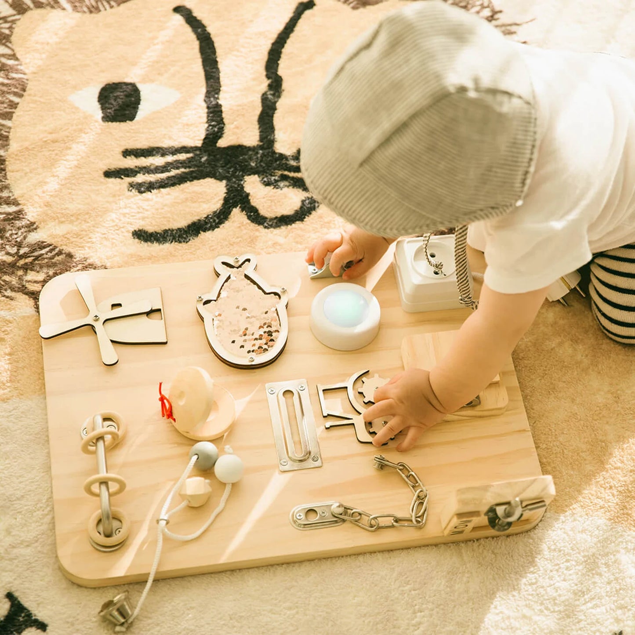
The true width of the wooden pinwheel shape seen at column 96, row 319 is 11.8 cm.
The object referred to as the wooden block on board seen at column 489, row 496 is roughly 10.7 cm long.
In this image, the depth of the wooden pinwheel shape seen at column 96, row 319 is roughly 116.3 cm.
